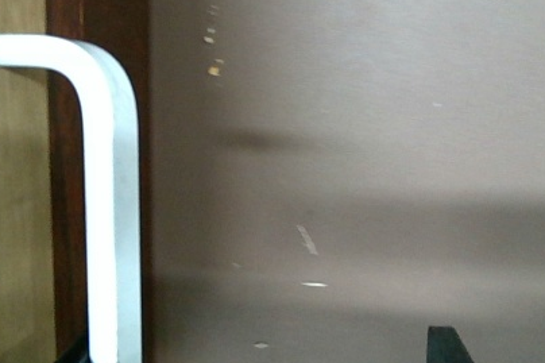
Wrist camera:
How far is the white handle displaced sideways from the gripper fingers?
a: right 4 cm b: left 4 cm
b
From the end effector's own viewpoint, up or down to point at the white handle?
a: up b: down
a
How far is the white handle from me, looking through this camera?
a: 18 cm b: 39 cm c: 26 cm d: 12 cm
d
